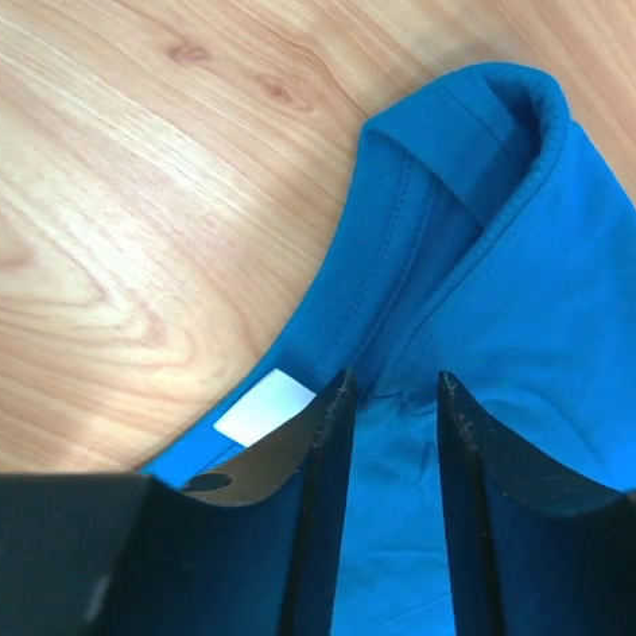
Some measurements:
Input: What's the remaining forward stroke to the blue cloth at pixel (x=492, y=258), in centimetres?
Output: 2.5 centimetres
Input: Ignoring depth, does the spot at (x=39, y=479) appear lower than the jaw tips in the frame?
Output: Yes
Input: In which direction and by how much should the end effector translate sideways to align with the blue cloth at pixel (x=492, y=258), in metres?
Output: Right 0.027 metres
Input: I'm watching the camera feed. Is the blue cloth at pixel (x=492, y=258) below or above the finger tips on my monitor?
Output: Above
